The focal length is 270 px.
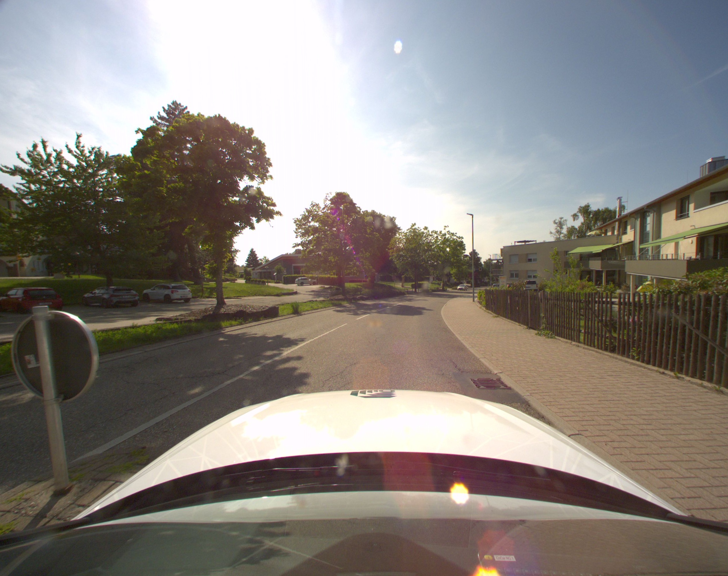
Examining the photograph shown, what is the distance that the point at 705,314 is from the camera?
162 inches

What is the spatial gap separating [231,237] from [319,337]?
27.2ft

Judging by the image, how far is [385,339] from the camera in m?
8.06

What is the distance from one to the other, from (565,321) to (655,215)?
92.0ft

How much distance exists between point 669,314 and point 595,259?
1518 inches

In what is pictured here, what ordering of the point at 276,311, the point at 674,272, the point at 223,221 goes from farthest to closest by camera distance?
the point at 674,272 → the point at 276,311 → the point at 223,221

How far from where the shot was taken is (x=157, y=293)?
22.6 meters

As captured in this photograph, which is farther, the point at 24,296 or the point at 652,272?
the point at 652,272

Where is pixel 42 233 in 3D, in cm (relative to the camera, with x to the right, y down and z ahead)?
(-2525, -404, 2106)

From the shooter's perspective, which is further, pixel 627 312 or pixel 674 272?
pixel 674 272

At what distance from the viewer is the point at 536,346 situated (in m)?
6.49

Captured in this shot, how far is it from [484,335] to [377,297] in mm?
22626

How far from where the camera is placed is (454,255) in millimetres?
58923

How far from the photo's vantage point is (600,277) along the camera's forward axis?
127ft

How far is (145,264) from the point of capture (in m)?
21.9

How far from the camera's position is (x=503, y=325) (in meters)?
9.92

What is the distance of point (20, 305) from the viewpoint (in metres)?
15.7

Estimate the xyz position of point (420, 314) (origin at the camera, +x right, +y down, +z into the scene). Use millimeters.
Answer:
(2915, 1550, 15520)

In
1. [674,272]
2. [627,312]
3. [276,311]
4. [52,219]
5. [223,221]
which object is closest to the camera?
[627,312]

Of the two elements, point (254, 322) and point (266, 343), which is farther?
point (254, 322)

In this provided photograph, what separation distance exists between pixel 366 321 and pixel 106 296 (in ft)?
61.2

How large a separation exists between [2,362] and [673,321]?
37.1 ft

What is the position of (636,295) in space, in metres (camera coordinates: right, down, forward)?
(4.75, 0.16, 4.84)
